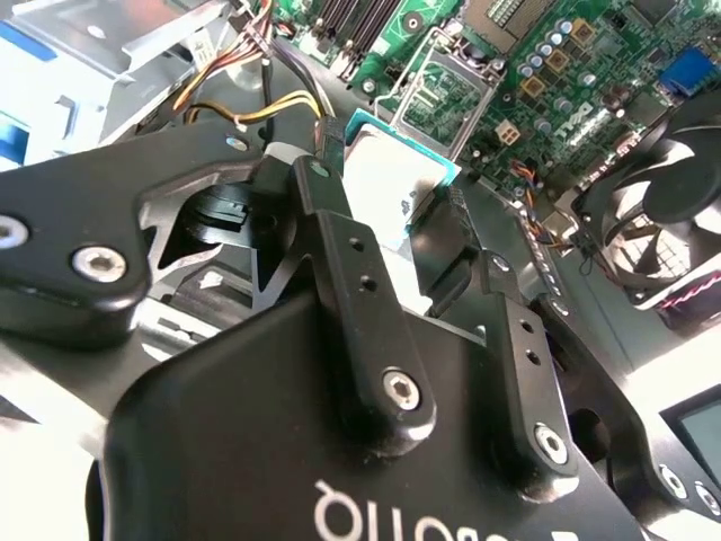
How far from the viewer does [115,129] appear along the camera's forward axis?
0.198 m

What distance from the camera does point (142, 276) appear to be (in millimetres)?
67

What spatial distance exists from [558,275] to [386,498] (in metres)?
0.261

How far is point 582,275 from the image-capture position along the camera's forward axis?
280mm

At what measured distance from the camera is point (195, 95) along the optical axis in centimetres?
28.7

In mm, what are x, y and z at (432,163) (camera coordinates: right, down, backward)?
(24, -34, -145)

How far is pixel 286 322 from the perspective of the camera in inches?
3.06

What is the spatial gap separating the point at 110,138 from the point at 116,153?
13.2 cm

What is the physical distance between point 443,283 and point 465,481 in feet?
0.241

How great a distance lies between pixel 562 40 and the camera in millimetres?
259

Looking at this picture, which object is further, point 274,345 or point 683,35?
point 683,35

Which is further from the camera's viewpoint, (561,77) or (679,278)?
(561,77)

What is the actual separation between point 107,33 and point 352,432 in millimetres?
167

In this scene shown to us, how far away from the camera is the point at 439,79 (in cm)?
27.7

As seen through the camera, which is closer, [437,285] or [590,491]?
[590,491]

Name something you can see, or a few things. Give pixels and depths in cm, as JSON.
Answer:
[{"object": "black fan", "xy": [665, 224], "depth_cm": 21.1}, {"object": "cpu", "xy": [390, 179], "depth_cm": 14.8}, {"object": "metal-framed socket", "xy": [446, 80], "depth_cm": 27.6}]

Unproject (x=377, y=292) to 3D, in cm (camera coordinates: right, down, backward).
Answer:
(0.4, 0.4, -8.4)

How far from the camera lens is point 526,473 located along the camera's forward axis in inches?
2.81
